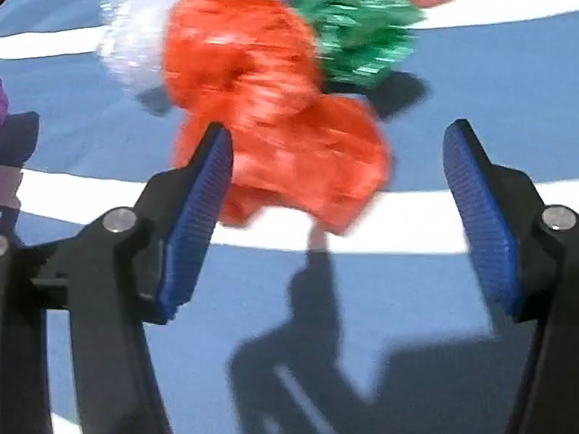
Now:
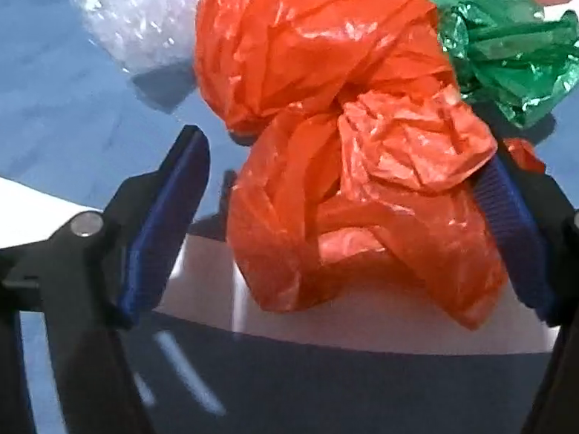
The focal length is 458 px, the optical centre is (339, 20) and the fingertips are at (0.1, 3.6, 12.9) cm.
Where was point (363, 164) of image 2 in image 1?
[240, 116]
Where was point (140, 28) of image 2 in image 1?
[138, 62]
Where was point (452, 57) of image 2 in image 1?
[327, 51]
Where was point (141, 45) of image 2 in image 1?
[138, 74]
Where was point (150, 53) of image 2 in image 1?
[145, 78]
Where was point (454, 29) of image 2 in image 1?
[327, 33]
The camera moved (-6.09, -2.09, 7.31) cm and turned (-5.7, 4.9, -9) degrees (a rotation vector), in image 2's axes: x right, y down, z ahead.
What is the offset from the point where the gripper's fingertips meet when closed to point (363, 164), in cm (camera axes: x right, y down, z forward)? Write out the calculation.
Match in image 1: (240, 116)
Lens distortion: small
Without the rotation = (240, 116) rotated by (5.7, -4.9, 9) degrees = (189, 51)
Parallax in x = 189 − 363 = -174 px
Pixels from centre = 189 − 339 = -150 px
Depth = (focal length × move right − pixels from centre × move ahead) / parallax = (458 × (-6.09) − (-150) × 7.31) / (-174) = (-2789.22 − (-1096.5)) / (-174) = -1692.72 / (-174) = 9.7 cm
Right of the camera = (x − centre x) × depth / focal length = (363 − 339) × 9.7 / 458 = 0.5 cm
Down from the camera = (y − centre y) × depth / focal length = (164 − 20) × 9.7 / 458 = 3.0 cm
From the fingertips = (right, down, depth) − fingertips = (0.5, 3.0, 9.7) − (0.1, 3.6, 12.9) = (0.4, -0.6, -3.2) cm
Between the fingers? maybe
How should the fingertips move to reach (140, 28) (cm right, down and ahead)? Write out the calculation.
Match in image 1: (138, 62)
Lens distortion: too large to triangulate
Estimated depth ≈ 14.7 cm
Right of the camera ≈ -6.8 cm
Down from the camera ≈ 0.3 cm
From the fingertips = (right, down, depth) − fingertips = (-6.8, 0.3, 14.7) − (0.1, 3.6, 12.9) = (-6.9, -3.3, 1.8) cm
Between the fingers? no
